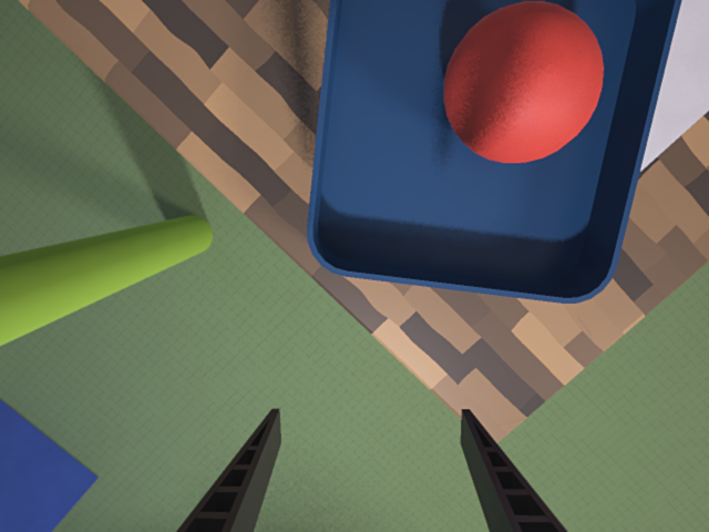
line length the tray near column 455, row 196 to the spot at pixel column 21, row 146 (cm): 113.5
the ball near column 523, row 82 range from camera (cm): 16.9
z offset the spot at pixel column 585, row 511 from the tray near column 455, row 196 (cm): 92.9
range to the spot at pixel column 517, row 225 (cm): 24.4
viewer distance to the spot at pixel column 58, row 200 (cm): 102.4
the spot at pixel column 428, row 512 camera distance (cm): 117.5
